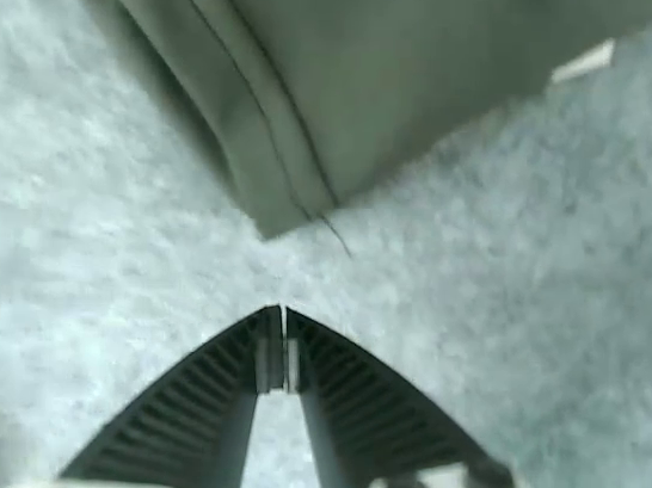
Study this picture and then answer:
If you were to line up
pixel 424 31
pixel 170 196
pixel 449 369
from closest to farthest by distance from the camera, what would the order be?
pixel 424 31 → pixel 170 196 → pixel 449 369

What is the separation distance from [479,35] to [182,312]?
10.6cm

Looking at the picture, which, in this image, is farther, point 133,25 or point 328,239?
point 328,239

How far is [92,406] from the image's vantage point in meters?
0.168

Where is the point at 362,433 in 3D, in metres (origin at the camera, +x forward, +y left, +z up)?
(0.091, -0.006, -0.032)

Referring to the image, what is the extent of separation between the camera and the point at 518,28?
4.67 inches

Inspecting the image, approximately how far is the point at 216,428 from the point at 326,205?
0.067 meters

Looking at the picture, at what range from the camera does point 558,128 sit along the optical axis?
136 millimetres

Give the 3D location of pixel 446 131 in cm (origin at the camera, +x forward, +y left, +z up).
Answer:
(13.0, -2.9, 2.7)

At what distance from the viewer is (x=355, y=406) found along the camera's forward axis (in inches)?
3.85

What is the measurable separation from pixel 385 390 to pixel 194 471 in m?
0.037

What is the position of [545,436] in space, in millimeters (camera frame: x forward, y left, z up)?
(173, -69, -60)

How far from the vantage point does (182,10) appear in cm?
11.9

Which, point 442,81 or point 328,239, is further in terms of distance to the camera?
point 328,239

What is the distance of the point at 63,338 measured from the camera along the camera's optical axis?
0.158m

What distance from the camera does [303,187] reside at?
0.449 ft

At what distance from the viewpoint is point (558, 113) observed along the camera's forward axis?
134mm

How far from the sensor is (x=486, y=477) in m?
0.077

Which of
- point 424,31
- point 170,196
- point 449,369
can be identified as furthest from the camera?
point 449,369

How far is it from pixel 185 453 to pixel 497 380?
0.362 feet

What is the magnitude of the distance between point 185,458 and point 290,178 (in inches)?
2.85

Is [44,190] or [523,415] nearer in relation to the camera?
[44,190]
